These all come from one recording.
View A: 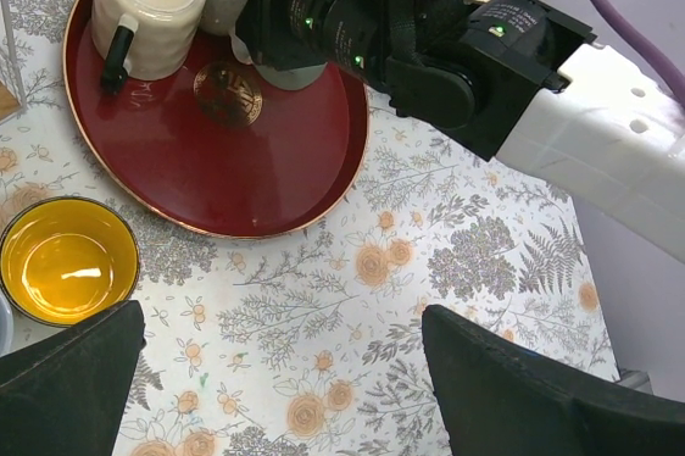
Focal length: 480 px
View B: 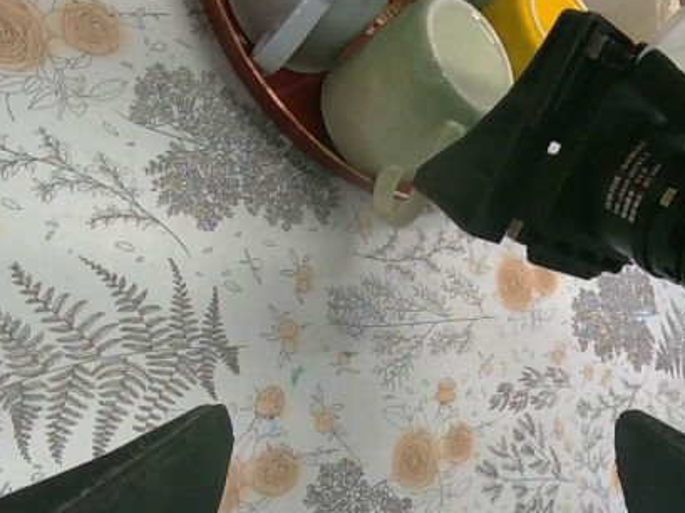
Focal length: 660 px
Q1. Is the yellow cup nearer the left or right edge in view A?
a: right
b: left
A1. b

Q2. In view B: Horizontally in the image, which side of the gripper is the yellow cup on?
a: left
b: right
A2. b

